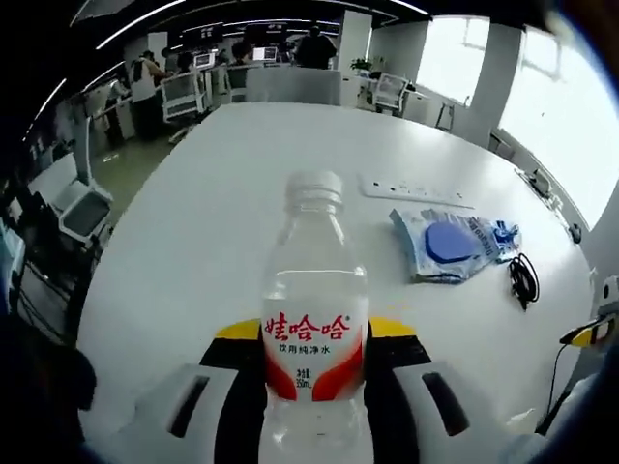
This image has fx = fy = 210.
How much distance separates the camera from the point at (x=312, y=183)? 10 centimeters
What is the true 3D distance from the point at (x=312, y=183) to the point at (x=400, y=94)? 334 centimeters
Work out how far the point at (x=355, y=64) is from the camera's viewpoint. 248 centimeters
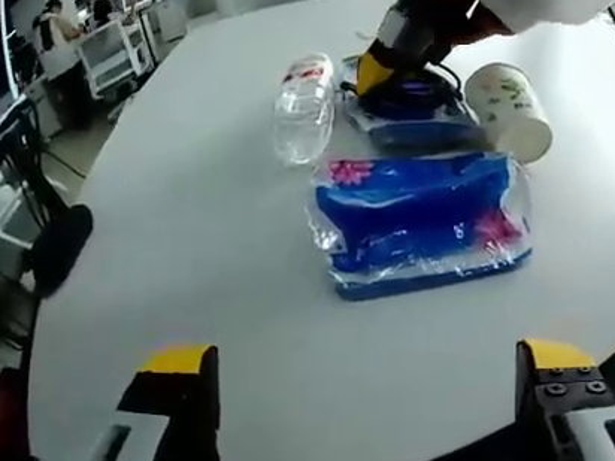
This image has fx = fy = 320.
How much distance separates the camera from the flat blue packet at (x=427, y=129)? 24 centimeters
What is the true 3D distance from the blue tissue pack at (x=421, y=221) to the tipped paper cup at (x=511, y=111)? 13 centimeters
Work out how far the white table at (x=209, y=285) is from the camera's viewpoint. 21 centimeters
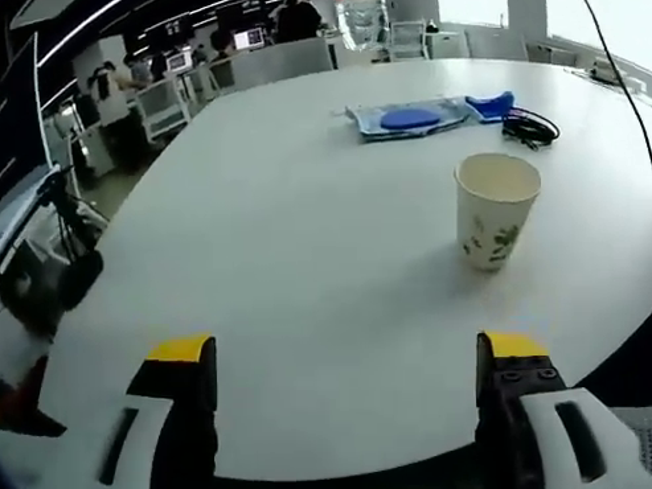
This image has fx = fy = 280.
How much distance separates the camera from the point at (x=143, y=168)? 272 centimeters
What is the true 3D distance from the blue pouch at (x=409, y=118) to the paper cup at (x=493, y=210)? 33 centimeters
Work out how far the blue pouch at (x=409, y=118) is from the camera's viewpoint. 43 centimeters
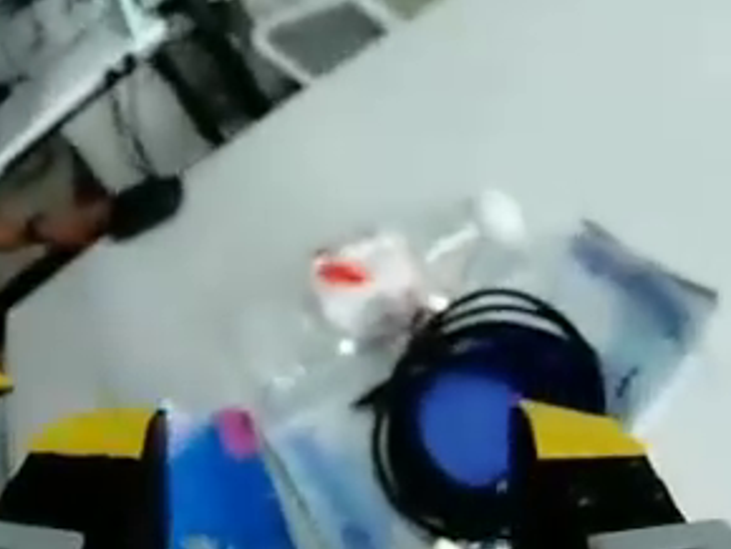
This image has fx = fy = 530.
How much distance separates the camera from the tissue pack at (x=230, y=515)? 26 centimeters
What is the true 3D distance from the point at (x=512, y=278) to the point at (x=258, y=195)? 25 centimeters
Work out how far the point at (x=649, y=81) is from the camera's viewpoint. 36 centimeters
